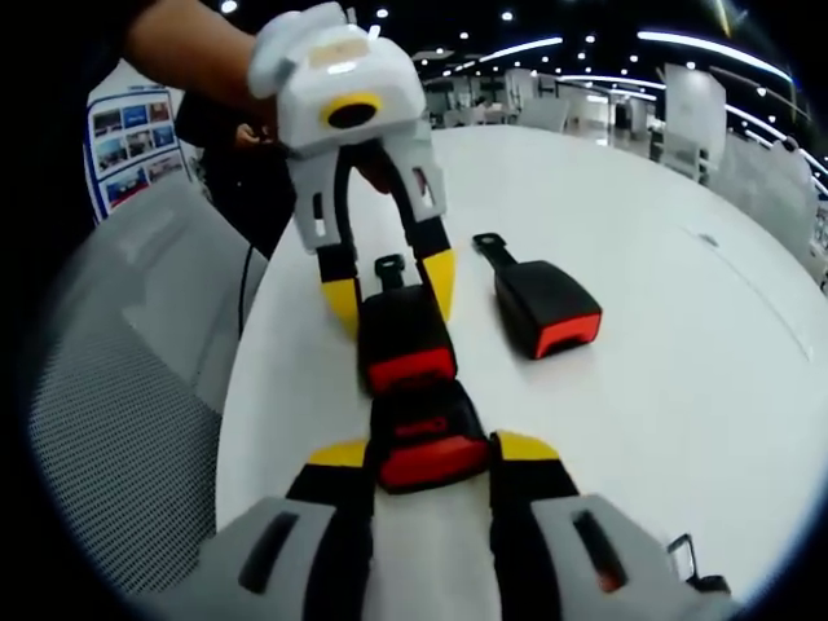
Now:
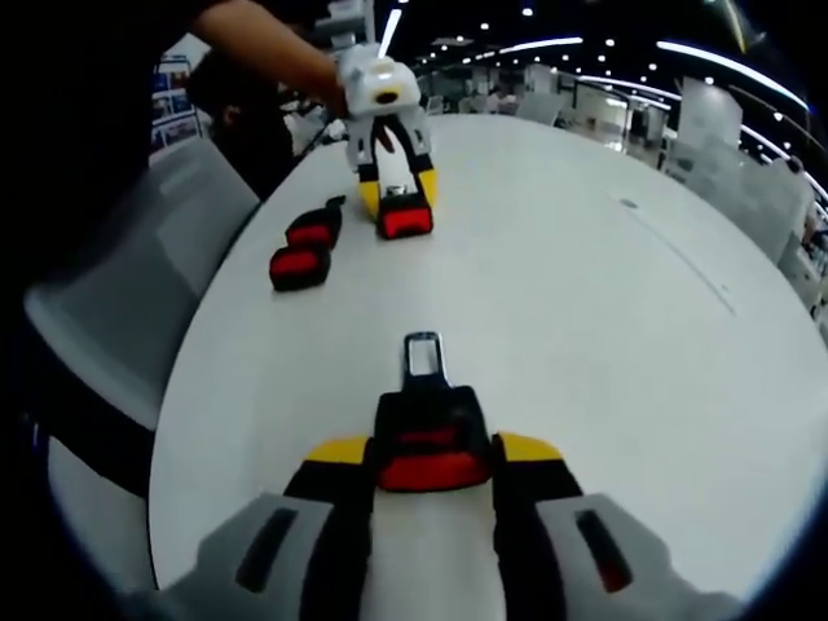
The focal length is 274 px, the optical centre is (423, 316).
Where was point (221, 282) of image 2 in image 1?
[232, 429]
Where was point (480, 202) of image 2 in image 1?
[598, 257]
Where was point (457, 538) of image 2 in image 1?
moved
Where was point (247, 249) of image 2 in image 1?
[258, 352]
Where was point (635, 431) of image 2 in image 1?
out of view
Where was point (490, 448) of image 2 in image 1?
on the gripper
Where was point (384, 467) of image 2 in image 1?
on the gripper
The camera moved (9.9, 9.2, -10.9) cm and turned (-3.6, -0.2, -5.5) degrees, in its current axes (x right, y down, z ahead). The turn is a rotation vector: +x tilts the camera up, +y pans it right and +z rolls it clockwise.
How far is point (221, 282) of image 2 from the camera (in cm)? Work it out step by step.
In image 1: (232, 429)
Lens distortion: too large to triangulate
Depth ≈ 24.9 cm
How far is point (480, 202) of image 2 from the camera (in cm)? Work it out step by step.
In image 1: (598, 257)
Lens distortion: too large to triangulate
Depth ≈ 32.2 cm
